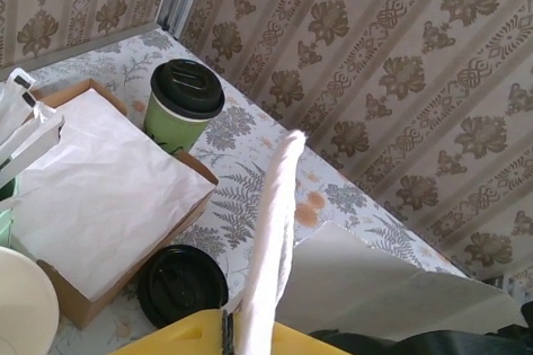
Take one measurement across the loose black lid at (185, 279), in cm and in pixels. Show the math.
Actual span ≈ 8.9 cm
Edges: (136, 296), (218, 268)
Span in the image = sqrt((218 - 136)^2 + (296 - 268)^2) = 87 px
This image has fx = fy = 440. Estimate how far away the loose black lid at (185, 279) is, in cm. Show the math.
Distance = focal length * actual span / span in the image = 440 * 8.9 / 87 = 45.0 cm
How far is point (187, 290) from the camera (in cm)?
44.8
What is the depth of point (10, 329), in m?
0.31
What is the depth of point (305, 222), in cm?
60.4
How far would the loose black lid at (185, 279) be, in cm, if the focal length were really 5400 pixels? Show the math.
Distance = focal length * actual span / span in the image = 5400 * 8.9 / 87 = 552.4 cm
